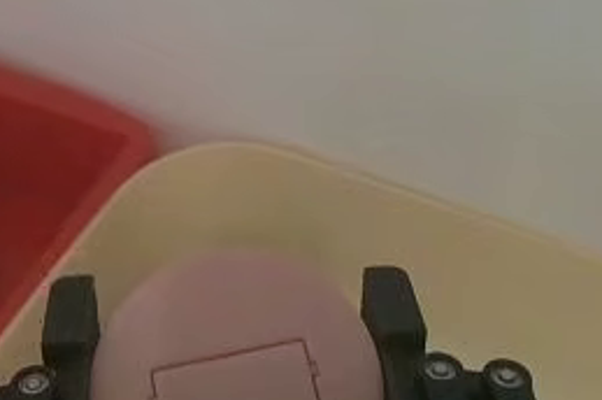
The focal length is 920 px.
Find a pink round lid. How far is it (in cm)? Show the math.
Location: (233, 368)
Edge pixels: (95, 382), (378, 367)
Apparent span = sqrt((378 - 95)**2 + (382 - 367)**2) = 283 px
Real span ~ 4.4 cm
Depth = focal length * real span / apparent span = 920 * 4.4 / 283 = 14.3 cm
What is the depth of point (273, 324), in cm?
14.3
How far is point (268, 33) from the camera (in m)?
0.348
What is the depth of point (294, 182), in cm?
36.2
